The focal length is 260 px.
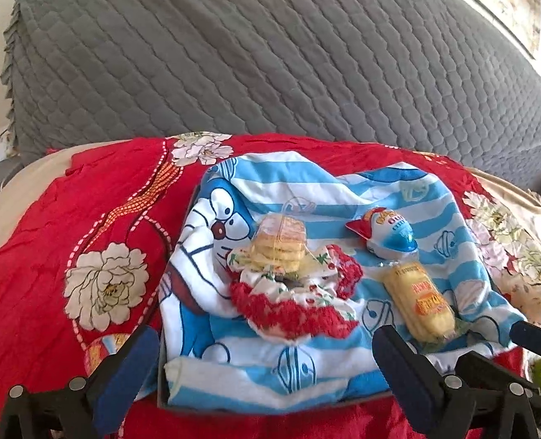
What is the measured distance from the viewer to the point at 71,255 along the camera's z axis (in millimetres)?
198

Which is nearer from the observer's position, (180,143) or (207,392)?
(207,392)

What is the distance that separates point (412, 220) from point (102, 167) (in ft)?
1.432

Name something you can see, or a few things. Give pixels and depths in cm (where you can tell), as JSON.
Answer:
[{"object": "bedspread", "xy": [42, 259]}, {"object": "blue-and-white striped cartoon cloth", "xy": [313, 200], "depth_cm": 26.7}, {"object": "wrapped cracker pack", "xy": [278, 242], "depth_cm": 18.4}, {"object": "yellow wrapped cake", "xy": [422, 301], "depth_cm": 17.6}, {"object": "blue-and-white egg-shaped snack", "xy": [391, 238], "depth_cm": 22.1}, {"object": "grey quilted cushion", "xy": [271, 58], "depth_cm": 45.0}]

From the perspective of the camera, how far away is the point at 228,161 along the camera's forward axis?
0.835ft

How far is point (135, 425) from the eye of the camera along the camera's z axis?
0.380ft

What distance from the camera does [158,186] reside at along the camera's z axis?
302 millimetres

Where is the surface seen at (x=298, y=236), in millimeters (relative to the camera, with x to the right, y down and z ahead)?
(21, 13, 197)

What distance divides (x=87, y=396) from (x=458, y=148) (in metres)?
0.877

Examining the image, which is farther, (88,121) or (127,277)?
(88,121)

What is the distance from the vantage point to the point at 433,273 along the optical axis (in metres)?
0.234

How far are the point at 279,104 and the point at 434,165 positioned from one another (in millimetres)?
339

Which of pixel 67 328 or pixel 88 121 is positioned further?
pixel 88 121

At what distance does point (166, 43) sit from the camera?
397mm

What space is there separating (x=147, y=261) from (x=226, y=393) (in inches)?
6.05

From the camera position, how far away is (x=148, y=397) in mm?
134

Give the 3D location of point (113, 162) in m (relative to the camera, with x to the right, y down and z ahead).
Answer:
(-0.237, -0.094, 0.336)

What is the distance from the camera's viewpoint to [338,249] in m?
0.207
